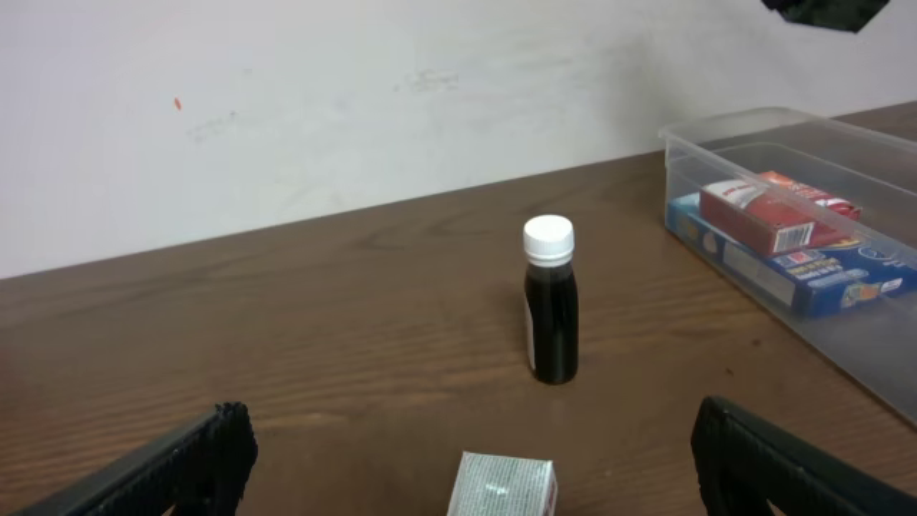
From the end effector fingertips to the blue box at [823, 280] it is 12 inches.
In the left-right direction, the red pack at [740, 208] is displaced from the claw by 9 inches right.
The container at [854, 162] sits 17 inches from the gripper's fingertips.
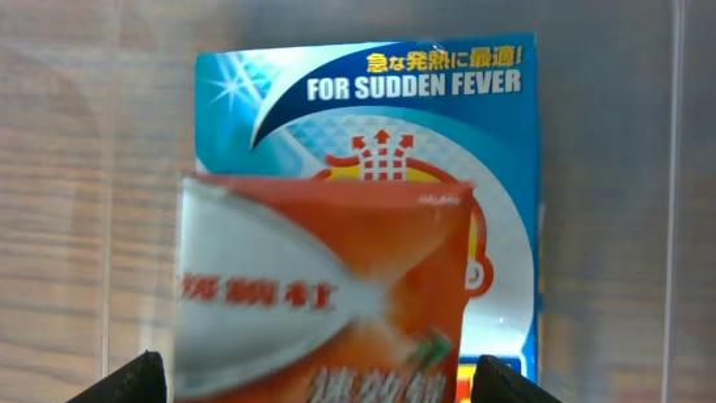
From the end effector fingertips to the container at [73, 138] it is 5 inches.
